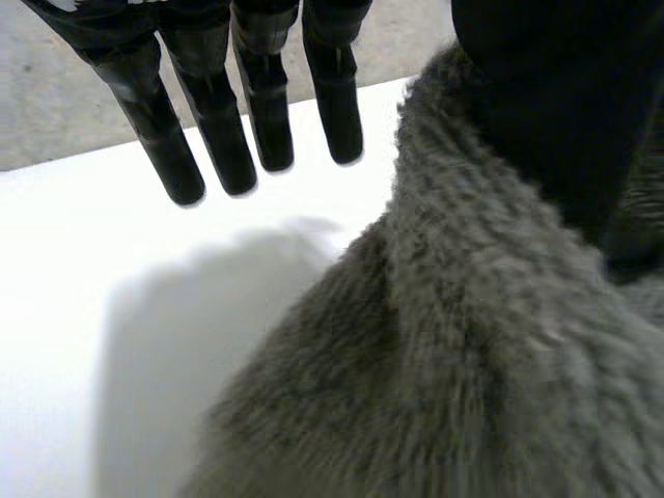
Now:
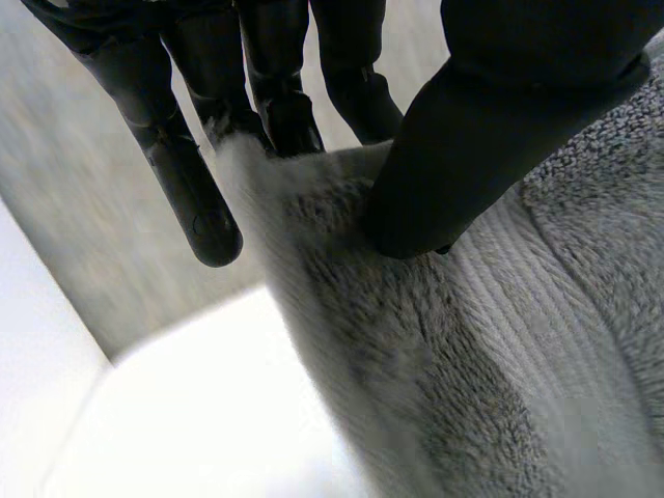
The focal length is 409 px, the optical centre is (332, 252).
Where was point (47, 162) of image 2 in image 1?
out of view
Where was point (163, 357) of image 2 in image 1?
out of view
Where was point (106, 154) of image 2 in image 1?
out of view
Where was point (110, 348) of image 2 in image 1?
out of view
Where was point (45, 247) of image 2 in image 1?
out of view
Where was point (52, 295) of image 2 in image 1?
out of view
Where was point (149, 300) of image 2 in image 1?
out of view
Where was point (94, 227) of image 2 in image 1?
out of view
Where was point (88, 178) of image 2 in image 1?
out of view
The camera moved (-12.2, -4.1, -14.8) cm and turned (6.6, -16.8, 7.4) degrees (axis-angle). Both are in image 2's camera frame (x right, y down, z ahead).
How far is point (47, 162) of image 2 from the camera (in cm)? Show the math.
Same point in image 1: out of view, so can't triangulate
Depth ≈ 58.5 cm
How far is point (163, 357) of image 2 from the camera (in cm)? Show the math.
Same point in image 1: out of view, so can't triangulate
Depth ≈ 58.1 cm
